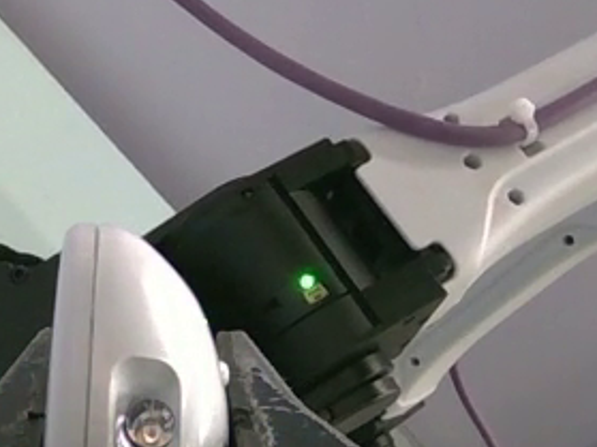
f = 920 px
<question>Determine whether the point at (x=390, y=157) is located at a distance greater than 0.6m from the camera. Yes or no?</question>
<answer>No.</answer>
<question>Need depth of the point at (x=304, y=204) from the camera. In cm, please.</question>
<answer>Roughly 29.1cm from the viewpoint.</answer>
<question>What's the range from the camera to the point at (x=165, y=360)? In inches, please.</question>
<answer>Estimated at 3.7in.</answer>
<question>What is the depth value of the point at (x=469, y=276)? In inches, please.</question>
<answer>I'd say 11.9in.</answer>
